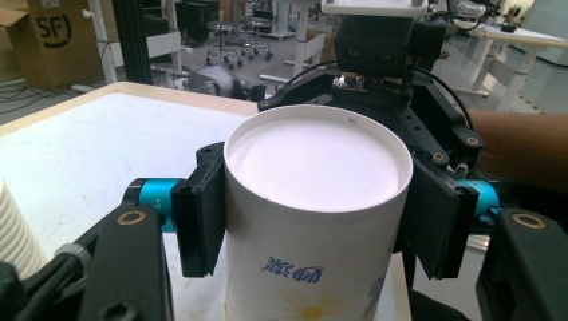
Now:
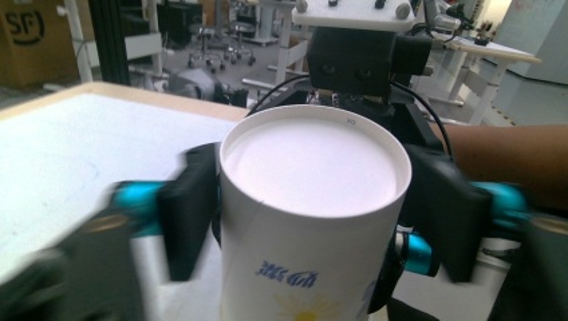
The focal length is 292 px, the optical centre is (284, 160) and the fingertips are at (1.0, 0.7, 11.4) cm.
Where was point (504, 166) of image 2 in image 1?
[529, 151]
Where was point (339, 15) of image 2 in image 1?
[362, 4]
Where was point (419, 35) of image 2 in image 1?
[437, 21]
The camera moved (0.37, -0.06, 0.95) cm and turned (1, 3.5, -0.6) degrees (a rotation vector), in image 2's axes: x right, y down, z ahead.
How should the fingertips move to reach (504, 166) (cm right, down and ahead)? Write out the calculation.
Same point in image 1: (529, 151)
Lens distortion: small
Without the rotation = (529, 151) rotated by (-1, -3.5, 0.6) degrees = (500, 159)
Parallax in y = 159 − 166 = -7 px, too small to triangulate
Depth by eye ≈ 25.7 cm
Right of the camera ≈ 19.6 cm
Down from the camera ≈ 0.6 cm
Offset = (right, down, depth) − fingertips = (19.6, 0.6, 25.7) − (1.0, 0.7, 11.4) = (18.6, -0.1, 14.3) cm
Would closing now pinch that exact spot? no
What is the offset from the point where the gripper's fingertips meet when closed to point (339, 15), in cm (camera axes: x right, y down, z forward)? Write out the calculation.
Same point in image 1: (362, 4)
Lens distortion: small
Without the rotation = (362, 4) rotated by (-1, -3.5, 0.6) degrees = (344, 13)
Parallax in x = 344 − 339 = 5 px, too small to triangulate
Depth by eye ≈ 13.4 cm
Right of the camera = (x − centre x) × depth ÷ focal length = (339 − 284) × 13.4 ÷ 292 = 2.5 cm
Down from the camera = (y − centre y) × depth ÷ focal length = (15 − 160) × 13.4 ÷ 292 = -6.7 cm
Offset = (right, down, depth) − fingertips = (2.5, -6.7, 13.4) − (1.0, 0.7, 11.4) = (1.5, -7.4, 2.0) cm
Would closing now pinch that exact spot? no
